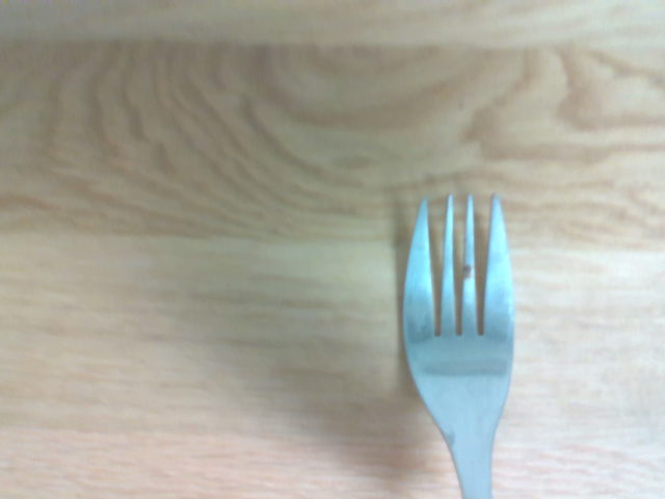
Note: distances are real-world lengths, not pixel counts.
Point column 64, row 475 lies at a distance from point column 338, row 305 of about 89 mm.
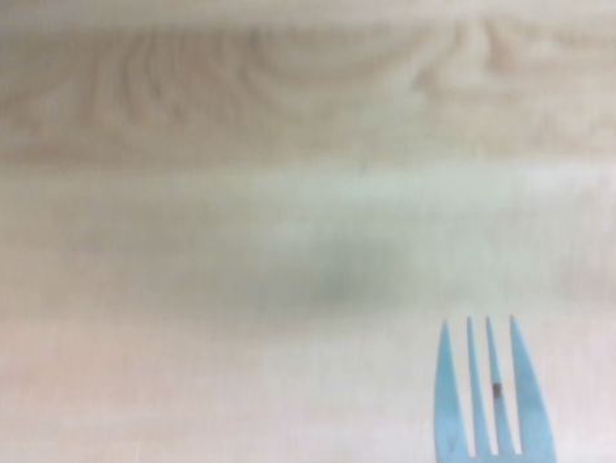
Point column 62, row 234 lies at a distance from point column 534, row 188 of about 161 mm.
